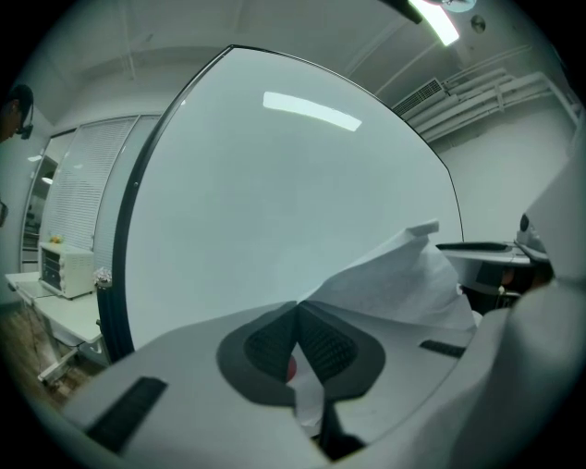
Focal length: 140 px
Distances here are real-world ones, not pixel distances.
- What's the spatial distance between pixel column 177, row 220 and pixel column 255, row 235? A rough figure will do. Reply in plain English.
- Roughly 8 cm.
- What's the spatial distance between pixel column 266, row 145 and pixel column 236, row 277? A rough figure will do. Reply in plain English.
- Roughly 16 cm.
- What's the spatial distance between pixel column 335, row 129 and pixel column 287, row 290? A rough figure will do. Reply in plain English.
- Roughly 25 cm.
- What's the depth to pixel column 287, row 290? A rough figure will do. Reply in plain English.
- 14 cm, roughly.
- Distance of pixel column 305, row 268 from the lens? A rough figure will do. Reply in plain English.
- 15 cm.
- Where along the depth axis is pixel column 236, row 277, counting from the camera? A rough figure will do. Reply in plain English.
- It's 12 cm away.
